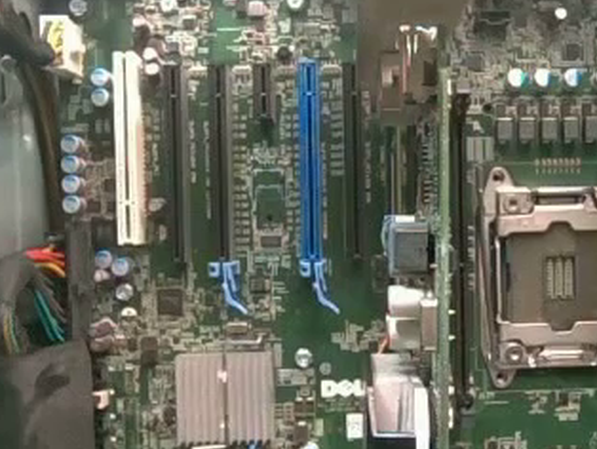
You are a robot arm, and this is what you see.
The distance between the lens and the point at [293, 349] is 0.350m.
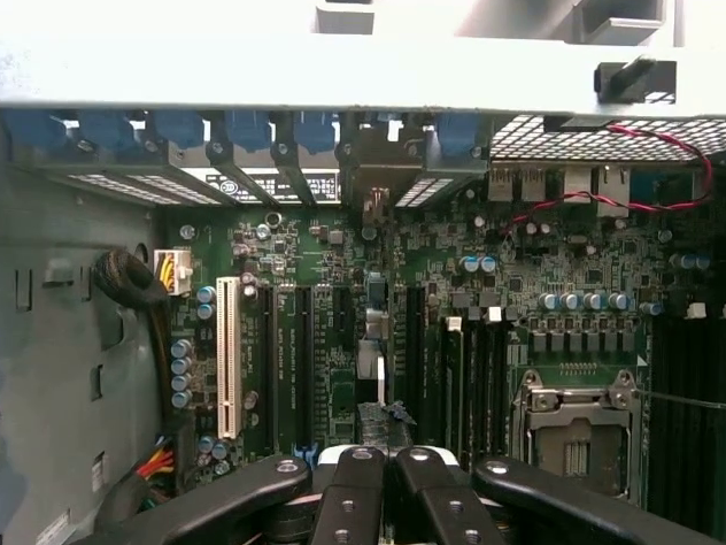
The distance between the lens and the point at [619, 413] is 0.256m.
